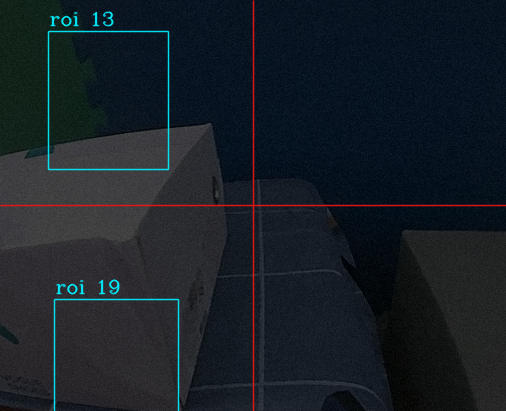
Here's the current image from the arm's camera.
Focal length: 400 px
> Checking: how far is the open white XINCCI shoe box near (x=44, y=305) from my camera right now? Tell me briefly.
172 mm from the camera.
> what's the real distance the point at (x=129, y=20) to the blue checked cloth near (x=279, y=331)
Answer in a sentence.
My estimate is 456 mm.
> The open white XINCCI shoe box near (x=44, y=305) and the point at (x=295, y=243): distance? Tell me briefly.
~254 mm
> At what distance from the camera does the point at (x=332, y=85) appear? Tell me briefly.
Close to 523 mm.
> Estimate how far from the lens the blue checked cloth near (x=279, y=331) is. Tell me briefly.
269 mm or so.
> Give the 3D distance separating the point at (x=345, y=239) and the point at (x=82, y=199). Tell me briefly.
Estimated: 396 mm.
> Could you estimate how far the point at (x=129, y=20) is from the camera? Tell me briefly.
Maybe 503 mm.
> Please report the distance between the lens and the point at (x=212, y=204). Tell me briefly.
Roughly 340 mm from the viewpoint.
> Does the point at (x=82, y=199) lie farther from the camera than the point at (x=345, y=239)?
no
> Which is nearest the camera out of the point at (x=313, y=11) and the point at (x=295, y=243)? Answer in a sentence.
The point at (x=295, y=243) is closer.
